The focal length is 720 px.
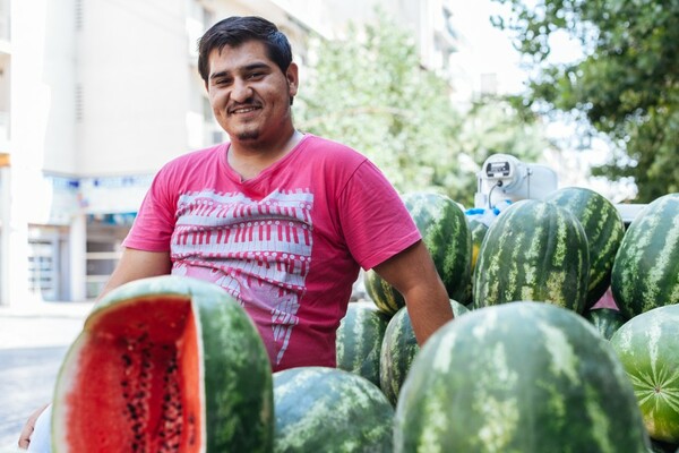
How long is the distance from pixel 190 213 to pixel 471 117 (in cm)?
2200

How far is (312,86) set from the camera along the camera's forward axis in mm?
18719

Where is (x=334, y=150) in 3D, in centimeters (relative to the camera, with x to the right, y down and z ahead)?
(-1, -22, 209)

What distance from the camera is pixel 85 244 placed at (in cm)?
2073

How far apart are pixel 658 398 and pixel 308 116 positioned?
16.9m

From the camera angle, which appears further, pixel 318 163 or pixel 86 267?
pixel 86 267

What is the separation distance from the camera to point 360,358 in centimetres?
249

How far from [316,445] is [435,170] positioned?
68.9ft

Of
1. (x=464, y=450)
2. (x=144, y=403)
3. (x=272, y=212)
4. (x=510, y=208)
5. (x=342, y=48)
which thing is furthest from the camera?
(x=342, y=48)

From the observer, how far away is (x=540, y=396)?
0.90 metres

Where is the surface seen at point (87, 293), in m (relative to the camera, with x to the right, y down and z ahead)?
(-7.42, 1.98, 21.22)

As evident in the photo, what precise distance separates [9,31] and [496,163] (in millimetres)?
17452

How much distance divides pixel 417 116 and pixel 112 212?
8.92 meters

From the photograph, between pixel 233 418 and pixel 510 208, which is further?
pixel 510 208

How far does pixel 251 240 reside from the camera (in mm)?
1929

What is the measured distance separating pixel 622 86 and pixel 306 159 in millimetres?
6874

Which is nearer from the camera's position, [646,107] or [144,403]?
[144,403]

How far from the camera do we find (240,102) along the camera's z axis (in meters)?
2.09

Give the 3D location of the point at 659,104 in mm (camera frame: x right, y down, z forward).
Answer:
(3745, -1425, 8438)

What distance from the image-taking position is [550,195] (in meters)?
2.82

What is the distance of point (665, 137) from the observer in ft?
27.1

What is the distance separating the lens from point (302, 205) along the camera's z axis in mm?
1995

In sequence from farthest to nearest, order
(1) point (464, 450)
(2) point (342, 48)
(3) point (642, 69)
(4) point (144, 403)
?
(2) point (342, 48), (3) point (642, 69), (4) point (144, 403), (1) point (464, 450)
